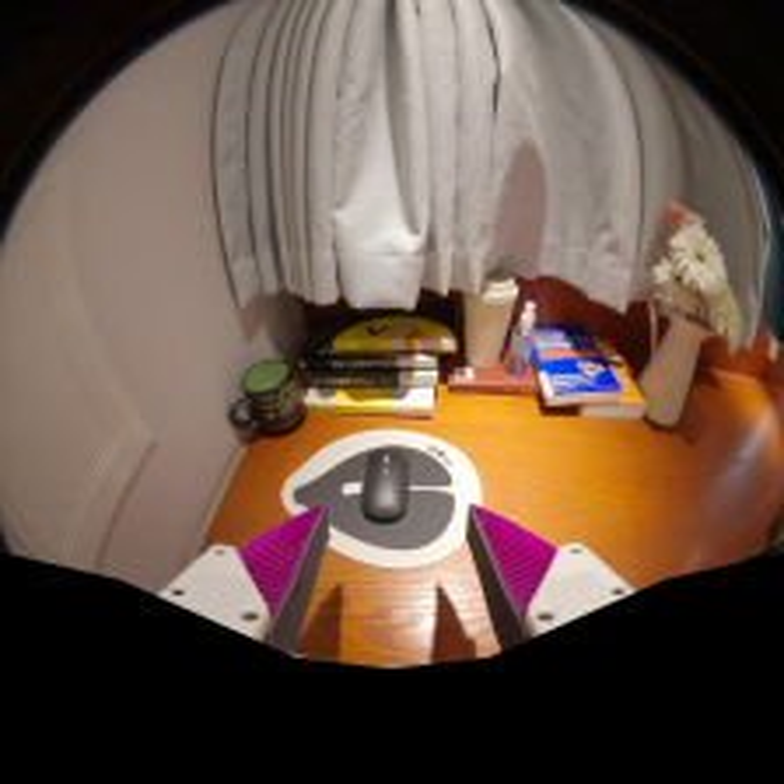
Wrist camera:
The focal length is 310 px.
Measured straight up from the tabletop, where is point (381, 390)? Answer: Its height is 2.6cm.
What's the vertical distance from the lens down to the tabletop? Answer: The camera is at 35.5cm.
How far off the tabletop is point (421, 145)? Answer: Its height is 38.9cm.
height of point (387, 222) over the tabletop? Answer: Its height is 29.4cm.
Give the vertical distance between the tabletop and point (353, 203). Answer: Its height is 32.0cm.
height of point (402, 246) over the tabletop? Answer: Its height is 26.6cm.
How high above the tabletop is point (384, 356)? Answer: It's 7.0cm up.
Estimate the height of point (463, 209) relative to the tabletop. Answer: It's 30.4cm up.
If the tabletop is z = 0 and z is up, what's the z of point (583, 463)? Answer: It's 0.0cm up.
